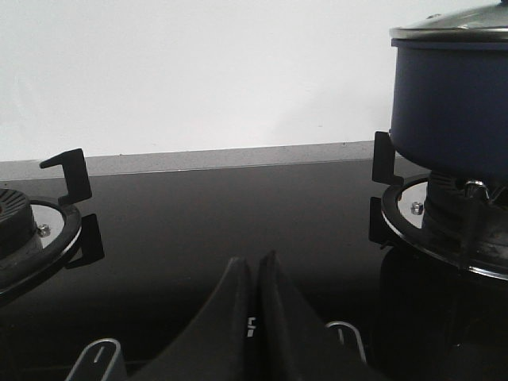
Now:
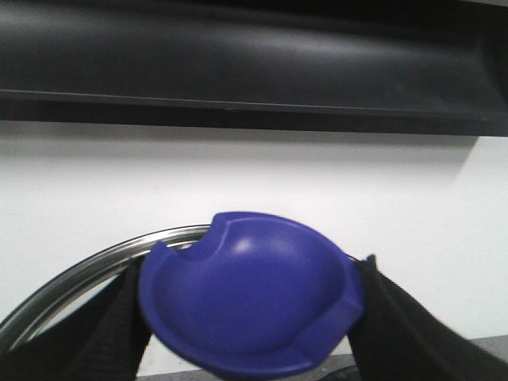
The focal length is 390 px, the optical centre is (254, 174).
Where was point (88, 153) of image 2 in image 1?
out of view
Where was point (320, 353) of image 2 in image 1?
on the gripper
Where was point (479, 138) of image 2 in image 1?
out of view
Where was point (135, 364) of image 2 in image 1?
on the gripper
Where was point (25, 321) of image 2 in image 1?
out of view
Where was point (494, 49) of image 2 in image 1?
out of view
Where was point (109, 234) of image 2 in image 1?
[234, 10]
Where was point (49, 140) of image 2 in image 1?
out of view
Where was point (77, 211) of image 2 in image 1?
out of view
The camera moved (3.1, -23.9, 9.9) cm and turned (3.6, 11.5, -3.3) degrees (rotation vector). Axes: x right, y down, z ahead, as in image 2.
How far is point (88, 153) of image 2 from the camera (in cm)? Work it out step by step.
In image 1: out of view, so can't triangulate
Depth by eye ≈ 36.8 cm
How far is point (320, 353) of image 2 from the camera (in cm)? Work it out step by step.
In image 1: it moves with the camera, so can't triangulate
Depth by eye ≈ 9.0 cm
